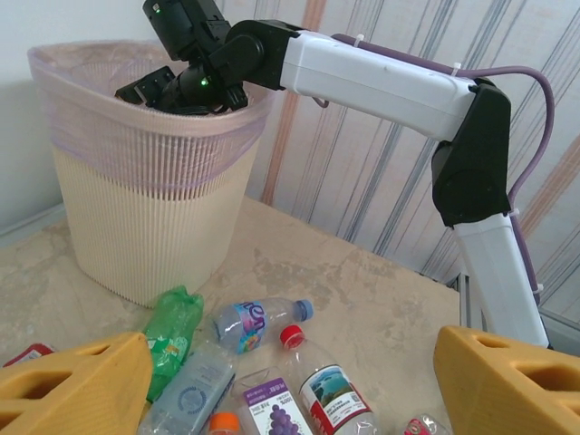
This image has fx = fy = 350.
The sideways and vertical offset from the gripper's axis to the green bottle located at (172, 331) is 14 cm to the left and 24 cm down.
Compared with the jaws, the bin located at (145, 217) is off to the left.
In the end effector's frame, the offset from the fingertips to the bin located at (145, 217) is 16 cm to the left, 11 cm down and 29 cm forward.
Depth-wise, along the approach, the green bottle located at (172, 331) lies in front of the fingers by 25 cm.
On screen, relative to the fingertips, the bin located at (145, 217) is higher.
